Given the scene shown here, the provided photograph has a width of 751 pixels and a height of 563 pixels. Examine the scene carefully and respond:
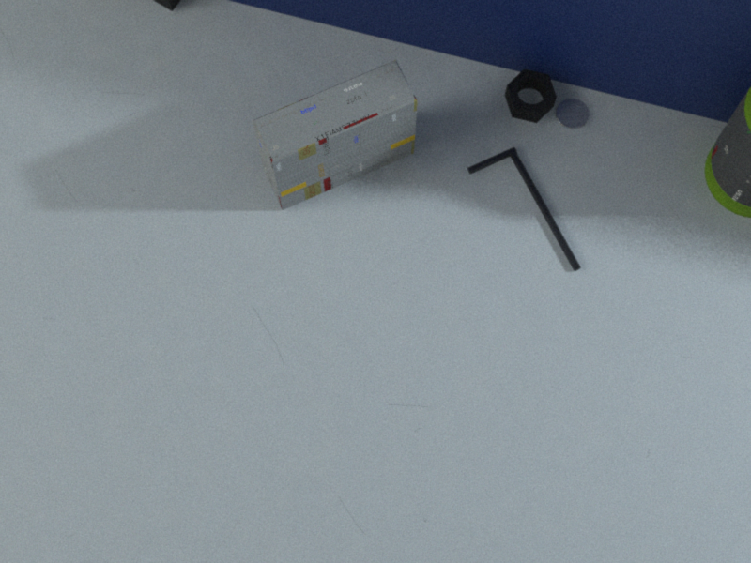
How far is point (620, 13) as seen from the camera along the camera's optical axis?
639mm

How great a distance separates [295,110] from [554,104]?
16.5 cm

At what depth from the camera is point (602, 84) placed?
714 mm

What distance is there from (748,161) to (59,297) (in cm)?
38.2

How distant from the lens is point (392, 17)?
2.319 ft

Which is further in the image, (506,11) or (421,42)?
(421,42)

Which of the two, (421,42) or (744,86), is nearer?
(744,86)

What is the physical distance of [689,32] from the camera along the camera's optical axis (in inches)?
25.10

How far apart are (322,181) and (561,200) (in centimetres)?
13.8

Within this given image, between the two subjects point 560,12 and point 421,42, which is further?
point 421,42

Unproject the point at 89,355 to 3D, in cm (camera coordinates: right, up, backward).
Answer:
(-15.8, -4.1, -67.6)

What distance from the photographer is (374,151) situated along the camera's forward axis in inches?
26.82

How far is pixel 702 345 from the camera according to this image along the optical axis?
67.6 cm

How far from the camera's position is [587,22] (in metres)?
0.66

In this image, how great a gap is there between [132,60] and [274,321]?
7.25 inches

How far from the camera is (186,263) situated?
692mm

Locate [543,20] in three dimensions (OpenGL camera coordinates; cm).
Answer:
(9.1, 14.2, -66.5)
